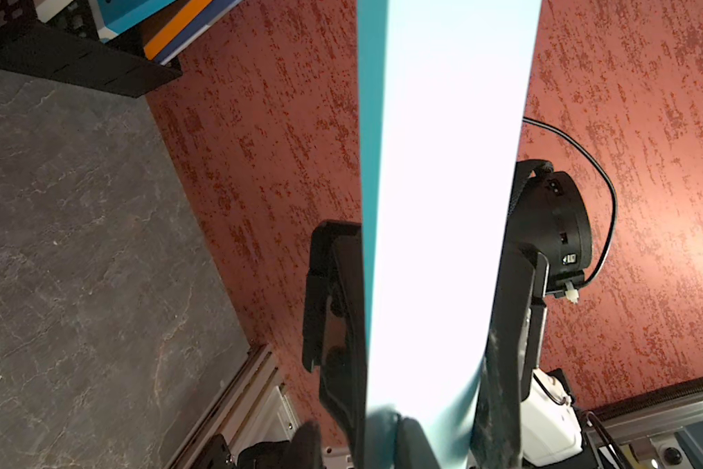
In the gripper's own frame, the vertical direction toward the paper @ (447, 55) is up.
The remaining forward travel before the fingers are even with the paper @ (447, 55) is 7 mm.
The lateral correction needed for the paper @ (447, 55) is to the right.
